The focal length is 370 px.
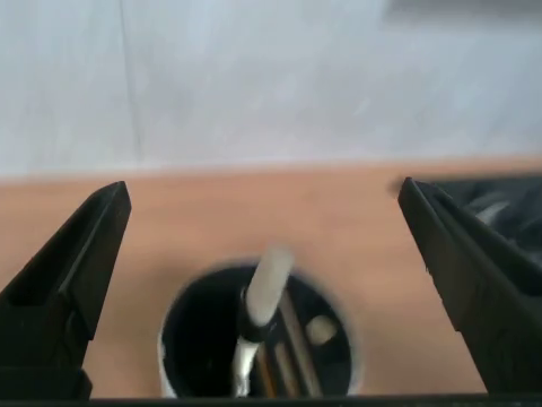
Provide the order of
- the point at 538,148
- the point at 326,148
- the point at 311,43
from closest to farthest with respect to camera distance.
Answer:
the point at 311,43 < the point at 326,148 < the point at 538,148

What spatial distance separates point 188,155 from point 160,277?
0.31 m

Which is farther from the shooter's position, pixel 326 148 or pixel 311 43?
pixel 326 148

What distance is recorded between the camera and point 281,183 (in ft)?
2.53

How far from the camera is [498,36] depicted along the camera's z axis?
0.78 meters

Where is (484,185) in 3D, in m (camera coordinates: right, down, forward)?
(0.505, -0.042, 0.906)

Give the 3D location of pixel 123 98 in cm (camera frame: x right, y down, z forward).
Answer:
(-26.3, -18.7, 63.3)

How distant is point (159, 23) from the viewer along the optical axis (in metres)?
0.57

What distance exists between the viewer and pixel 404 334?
539 mm

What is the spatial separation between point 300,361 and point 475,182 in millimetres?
810

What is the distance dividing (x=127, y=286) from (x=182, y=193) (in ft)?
0.74

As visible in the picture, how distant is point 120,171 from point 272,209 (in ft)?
1.02

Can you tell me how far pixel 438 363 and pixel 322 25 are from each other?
1.850ft

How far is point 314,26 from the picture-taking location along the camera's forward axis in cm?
64.6

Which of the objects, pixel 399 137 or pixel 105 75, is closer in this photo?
pixel 105 75

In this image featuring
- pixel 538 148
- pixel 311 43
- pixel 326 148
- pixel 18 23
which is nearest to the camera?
pixel 18 23

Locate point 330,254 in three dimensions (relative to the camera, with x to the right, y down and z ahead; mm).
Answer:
(100, 87, 636)

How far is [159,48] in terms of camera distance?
594 mm

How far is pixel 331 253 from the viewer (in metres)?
0.64

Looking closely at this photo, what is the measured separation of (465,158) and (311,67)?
1.835ft

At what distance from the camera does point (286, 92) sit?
0.72 metres

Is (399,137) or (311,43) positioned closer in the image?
(311,43)

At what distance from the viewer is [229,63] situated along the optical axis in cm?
64.7
